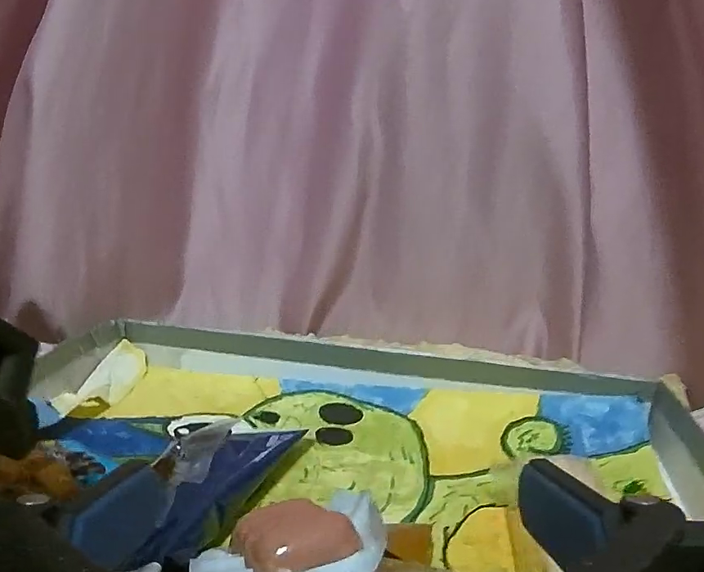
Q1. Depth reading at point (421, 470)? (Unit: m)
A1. 0.290

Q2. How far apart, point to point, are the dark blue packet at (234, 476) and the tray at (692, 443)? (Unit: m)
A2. 0.225

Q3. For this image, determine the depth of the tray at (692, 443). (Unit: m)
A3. 0.268

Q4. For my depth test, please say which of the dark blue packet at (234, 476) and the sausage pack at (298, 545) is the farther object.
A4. dark blue packet

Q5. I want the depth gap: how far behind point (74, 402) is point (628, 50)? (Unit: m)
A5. 0.156

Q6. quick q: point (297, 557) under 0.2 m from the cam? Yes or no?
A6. Yes.

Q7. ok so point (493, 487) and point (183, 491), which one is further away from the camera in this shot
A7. point (493, 487)

